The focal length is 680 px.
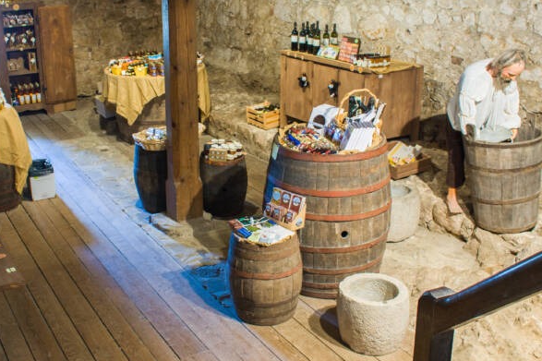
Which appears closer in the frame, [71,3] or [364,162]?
[364,162]

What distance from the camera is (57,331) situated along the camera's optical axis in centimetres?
451

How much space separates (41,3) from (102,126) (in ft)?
6.54

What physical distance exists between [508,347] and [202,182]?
3.00m

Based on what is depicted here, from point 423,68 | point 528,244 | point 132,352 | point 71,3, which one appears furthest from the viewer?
point 71,3

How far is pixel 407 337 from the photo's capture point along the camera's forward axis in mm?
4595

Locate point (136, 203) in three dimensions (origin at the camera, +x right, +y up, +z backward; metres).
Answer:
(-1.31, -0.23, -6.55)

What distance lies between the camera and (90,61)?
10354 millimetres

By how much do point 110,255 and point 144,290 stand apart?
2.23ft

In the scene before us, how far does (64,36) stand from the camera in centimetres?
943

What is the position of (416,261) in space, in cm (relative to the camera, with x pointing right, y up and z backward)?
(112, -62, -538)

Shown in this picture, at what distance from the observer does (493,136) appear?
220 inches

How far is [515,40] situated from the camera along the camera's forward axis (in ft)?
20.1

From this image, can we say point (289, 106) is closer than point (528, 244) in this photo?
No

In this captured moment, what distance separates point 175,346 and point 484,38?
13.2ft

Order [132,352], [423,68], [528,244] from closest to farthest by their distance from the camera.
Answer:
[132,352], [528,244], [423,68]

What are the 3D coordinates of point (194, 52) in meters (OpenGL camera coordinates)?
(-0.66, 1.10, -5.78)

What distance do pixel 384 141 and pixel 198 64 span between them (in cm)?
398

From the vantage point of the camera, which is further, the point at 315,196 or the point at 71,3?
the point at 71,3

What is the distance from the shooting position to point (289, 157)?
4.68 m

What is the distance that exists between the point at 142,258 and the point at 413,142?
300cm

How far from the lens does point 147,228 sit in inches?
238

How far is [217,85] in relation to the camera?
9.85 meters
